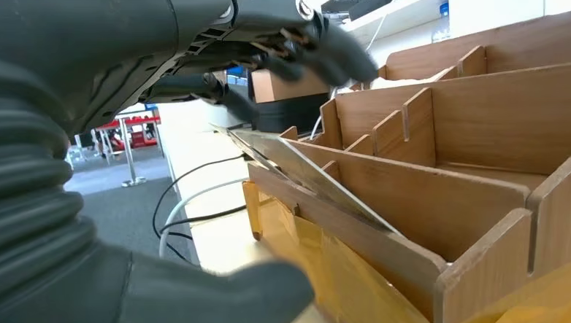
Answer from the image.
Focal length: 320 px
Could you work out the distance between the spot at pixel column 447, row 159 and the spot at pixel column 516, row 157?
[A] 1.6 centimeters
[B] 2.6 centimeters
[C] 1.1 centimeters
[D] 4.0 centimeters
D

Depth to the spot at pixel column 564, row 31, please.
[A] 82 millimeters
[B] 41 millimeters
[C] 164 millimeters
C

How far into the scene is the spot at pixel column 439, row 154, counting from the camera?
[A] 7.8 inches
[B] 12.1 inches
A

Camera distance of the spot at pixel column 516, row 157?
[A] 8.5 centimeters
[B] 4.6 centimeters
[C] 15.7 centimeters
C

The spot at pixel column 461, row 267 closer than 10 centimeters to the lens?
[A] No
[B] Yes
B

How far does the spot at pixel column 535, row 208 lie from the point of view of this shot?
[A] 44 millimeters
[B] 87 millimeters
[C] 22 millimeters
B

